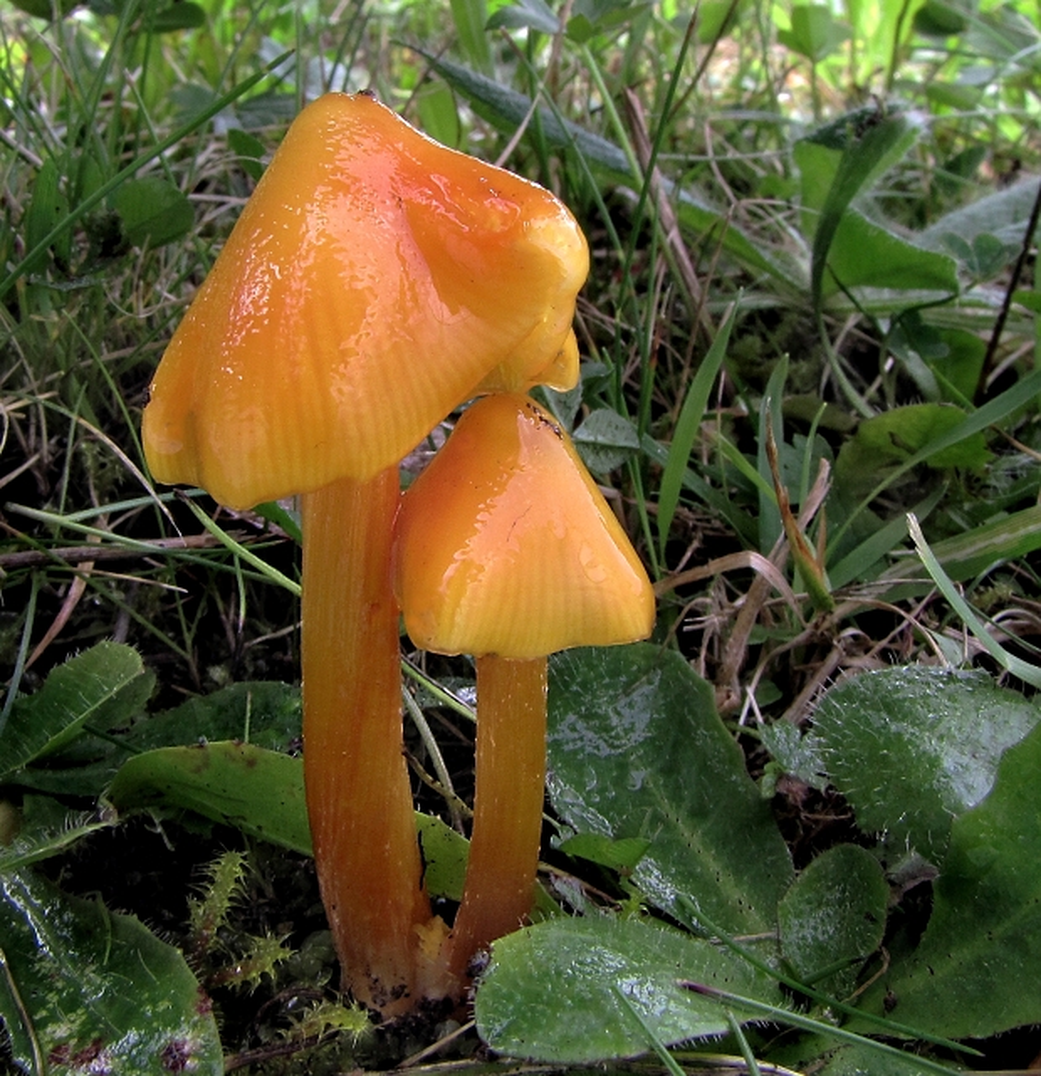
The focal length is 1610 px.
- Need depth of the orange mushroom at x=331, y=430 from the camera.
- Its depth is about 139 mm.
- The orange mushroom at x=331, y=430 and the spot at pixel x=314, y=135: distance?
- About 28 mm.
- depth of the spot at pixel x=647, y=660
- The depth is 187 mm.
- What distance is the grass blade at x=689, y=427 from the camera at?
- It's 195 mm away.
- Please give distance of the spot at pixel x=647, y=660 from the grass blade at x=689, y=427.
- The distance is about 29 mm.
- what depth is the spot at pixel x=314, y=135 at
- Somewhere near 146 mm.
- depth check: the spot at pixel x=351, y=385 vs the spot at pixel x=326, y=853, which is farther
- The spot at pixel x=326, y=853 is further away.
